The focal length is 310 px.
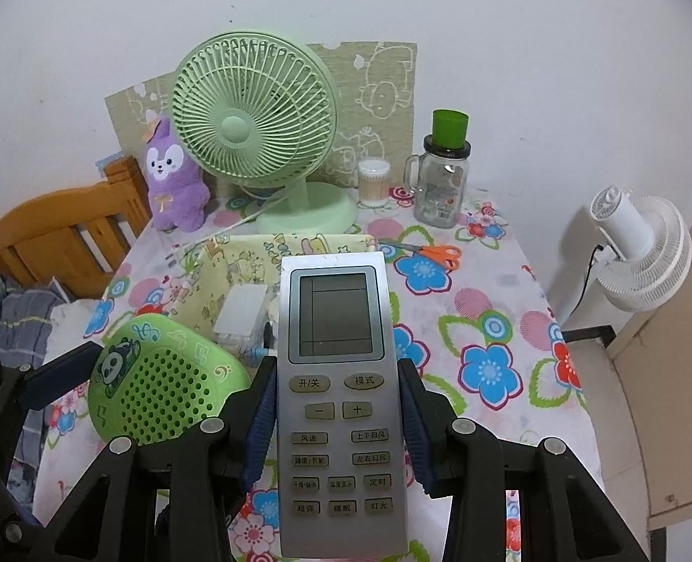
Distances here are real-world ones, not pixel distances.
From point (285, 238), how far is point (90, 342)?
0.248 m

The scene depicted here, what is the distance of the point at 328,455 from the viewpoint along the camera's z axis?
0.093 m

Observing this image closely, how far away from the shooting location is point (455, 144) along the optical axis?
1.309ft

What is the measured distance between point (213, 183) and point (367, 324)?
0.587m

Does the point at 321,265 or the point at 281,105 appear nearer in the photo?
the point at 321,265

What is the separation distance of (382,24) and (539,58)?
0.298 meters

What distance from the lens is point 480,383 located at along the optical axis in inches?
12.29

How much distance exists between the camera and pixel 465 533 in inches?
1.68

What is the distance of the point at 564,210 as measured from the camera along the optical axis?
631mm

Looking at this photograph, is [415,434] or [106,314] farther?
[106,314]

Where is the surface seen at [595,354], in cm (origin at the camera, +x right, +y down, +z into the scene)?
(113.8, 32.4, 106.2)

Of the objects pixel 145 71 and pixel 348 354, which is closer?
pixel 348 354

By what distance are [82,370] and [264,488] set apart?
0.693ft

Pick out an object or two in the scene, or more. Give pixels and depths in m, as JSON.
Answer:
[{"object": "table", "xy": [519, 295], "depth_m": 0.395}, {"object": "remote", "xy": [338, 397], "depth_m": 0.103}]

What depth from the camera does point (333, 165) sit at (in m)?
0.576

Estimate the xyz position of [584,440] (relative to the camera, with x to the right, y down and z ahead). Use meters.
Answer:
(0.273, 0.179, 0.244)

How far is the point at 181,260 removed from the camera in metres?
0.478

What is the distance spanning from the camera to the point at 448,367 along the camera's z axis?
0.330 m
